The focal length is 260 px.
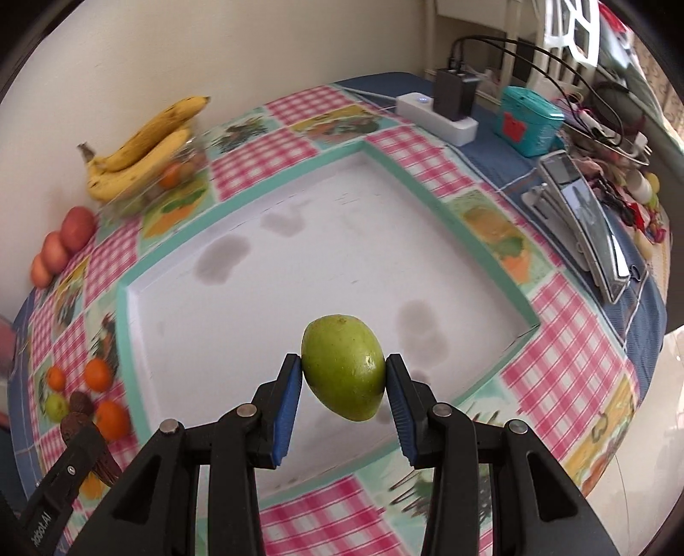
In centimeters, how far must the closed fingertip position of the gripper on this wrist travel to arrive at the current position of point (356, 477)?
8.4

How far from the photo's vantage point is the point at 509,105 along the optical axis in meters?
0.228

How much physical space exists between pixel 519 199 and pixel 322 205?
0.214 metres

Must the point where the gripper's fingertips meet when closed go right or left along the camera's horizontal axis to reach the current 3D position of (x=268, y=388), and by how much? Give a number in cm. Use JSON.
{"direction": "left", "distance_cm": 2.8}

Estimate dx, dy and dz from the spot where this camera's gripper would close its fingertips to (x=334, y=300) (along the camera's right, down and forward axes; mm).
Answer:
(-6, -32, 64)

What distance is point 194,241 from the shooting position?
0.728 feet

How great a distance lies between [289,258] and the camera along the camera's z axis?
0.213 metres

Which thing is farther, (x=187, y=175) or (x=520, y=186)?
(x=187, y=175)

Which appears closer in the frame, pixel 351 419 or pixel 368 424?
pixel 351 419

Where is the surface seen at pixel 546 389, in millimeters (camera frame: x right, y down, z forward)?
(155, 72, 144)

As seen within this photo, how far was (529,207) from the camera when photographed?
0.219 m

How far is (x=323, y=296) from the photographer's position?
195 mm

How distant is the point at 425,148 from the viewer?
10.15 inches

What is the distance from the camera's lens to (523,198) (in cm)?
22.5

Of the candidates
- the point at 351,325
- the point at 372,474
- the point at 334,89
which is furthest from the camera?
the point at 334,89

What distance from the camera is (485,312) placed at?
0.579ft

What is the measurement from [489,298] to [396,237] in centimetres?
9.1

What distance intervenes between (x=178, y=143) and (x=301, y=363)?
0.331 metres

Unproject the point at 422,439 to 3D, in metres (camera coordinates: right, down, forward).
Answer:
(0.024, 0.043, 0.067)

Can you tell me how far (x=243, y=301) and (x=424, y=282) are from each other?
14.2cm

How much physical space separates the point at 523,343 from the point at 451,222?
10.6cm

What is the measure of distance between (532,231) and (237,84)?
494 mm

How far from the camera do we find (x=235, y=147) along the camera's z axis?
1.043ft

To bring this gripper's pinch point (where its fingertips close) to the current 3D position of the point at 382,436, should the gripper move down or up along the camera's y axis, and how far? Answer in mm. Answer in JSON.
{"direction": "down", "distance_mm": 55}

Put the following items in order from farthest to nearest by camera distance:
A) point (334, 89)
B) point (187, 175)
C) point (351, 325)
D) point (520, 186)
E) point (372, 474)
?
point (334, 89), point (187, 175), point (520, 186), point (372, 474), point (351, 325)

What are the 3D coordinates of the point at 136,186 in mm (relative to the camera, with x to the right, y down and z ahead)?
(-262, -138, 238)

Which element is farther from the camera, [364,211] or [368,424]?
[364,211]
